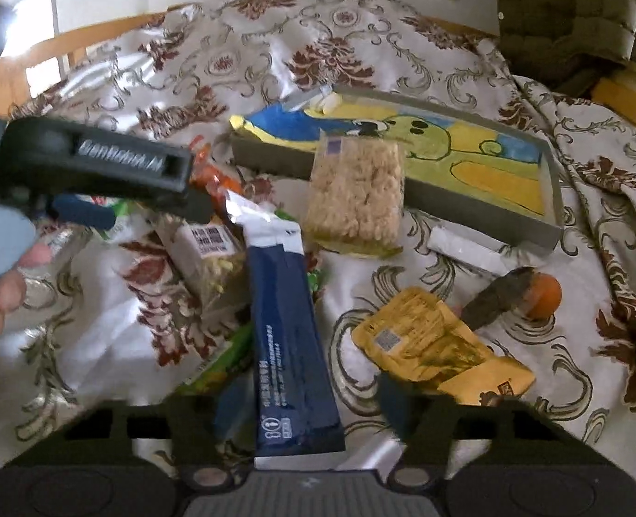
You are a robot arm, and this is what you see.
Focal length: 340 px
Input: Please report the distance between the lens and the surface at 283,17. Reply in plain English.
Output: Close to 0.573 m.
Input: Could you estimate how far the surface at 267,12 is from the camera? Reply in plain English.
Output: I'd estimate 0.588 m.
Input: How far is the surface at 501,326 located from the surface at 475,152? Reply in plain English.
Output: They're about 0.287 m apart.
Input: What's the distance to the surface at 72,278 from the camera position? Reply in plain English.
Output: Roughly 0.196 m from the viewpoint.
